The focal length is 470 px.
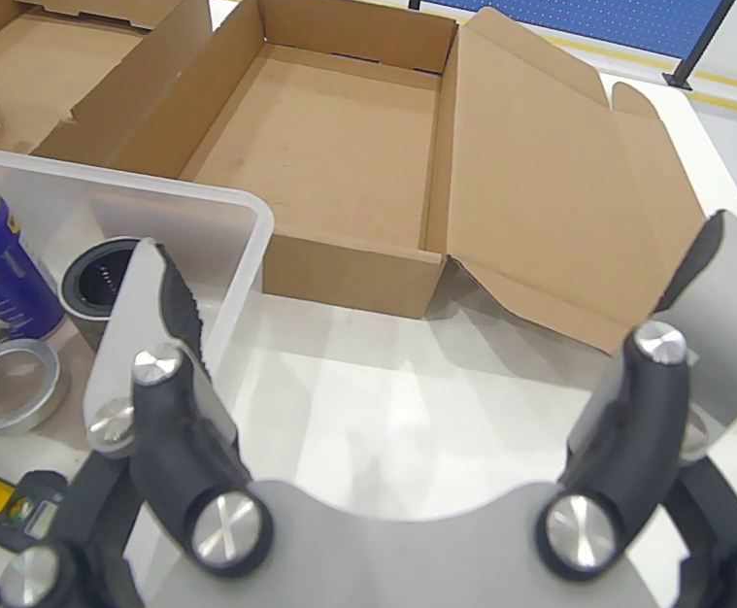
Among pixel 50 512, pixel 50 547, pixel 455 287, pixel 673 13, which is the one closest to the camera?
pixel 50 547

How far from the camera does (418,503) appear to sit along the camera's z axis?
0.265 metres

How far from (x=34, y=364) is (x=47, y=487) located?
0.236 ft

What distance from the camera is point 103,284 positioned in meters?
0.248

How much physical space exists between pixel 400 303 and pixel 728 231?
0.231 meters

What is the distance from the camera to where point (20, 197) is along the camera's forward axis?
25.8 centimetres

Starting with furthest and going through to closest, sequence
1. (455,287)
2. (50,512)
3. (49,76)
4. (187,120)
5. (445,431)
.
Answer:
(49,76)
(187,120)
(455,287)
(445,431)
(50,512)

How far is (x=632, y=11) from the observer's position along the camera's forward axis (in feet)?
6.300

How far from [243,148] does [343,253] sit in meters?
0.183

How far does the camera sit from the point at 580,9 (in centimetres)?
197.0

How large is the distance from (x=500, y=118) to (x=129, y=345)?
353 mm

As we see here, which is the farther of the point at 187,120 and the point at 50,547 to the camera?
the point at 187,120

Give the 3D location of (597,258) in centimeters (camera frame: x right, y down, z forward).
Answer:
(16.7, -3.1, 32.4)

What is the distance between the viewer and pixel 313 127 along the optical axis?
41.4 centimetres

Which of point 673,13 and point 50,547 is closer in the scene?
point 50,547

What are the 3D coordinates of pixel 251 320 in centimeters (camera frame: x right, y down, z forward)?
(-7.3, 1.0, 31.1)

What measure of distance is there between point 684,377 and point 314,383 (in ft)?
0.781

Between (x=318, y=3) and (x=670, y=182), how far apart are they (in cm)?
40.0

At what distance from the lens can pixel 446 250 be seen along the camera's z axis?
0.270m

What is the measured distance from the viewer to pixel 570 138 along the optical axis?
1.297ft

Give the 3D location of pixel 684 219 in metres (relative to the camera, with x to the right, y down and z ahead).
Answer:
(0.289, -0.073, 0.389)

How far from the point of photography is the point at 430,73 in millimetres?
478

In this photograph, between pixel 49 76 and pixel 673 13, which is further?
pixel 673 13
